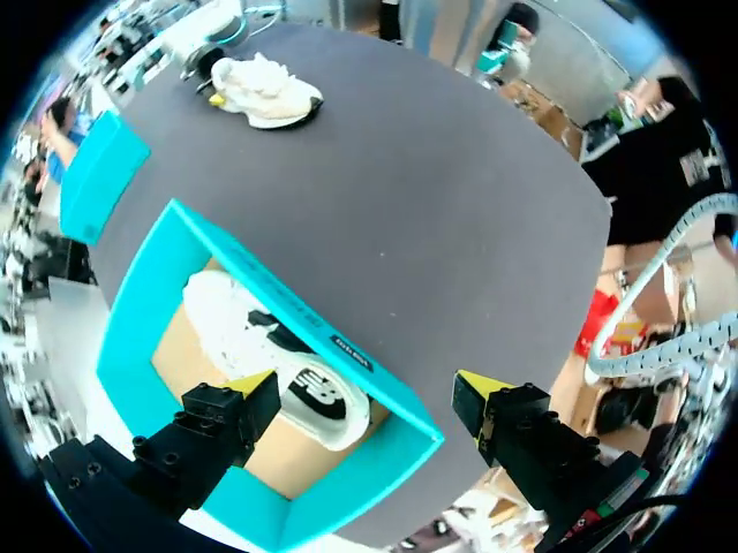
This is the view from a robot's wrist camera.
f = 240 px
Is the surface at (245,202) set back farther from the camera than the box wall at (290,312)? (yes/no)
yes
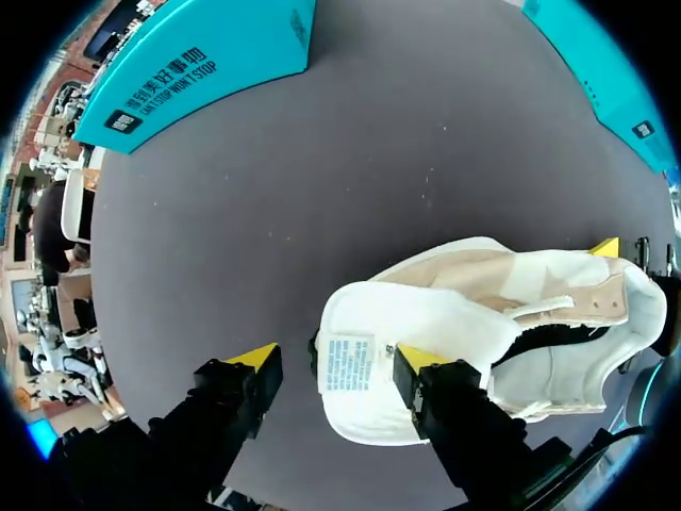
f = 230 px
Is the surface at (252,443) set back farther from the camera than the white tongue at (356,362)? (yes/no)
yes
